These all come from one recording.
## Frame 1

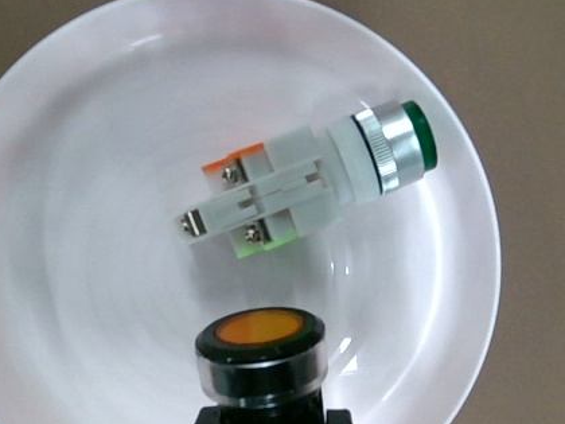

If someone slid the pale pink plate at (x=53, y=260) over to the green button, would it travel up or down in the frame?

up

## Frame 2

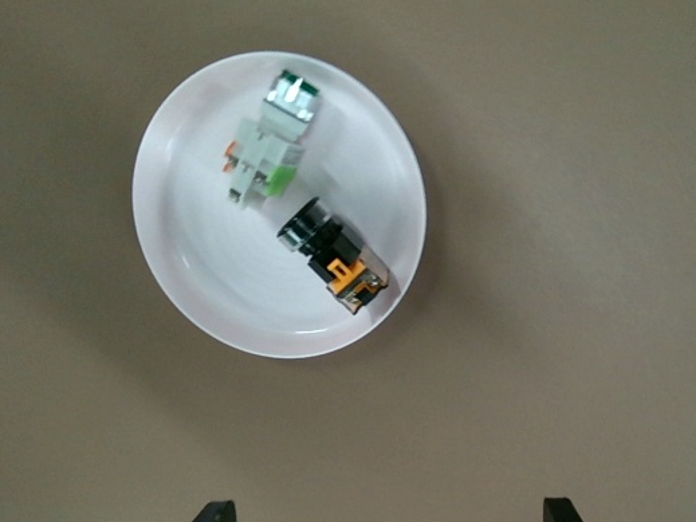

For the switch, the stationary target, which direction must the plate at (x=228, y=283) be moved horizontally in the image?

right

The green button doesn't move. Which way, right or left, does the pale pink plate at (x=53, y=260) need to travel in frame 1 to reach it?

right

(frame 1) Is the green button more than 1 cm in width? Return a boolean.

true

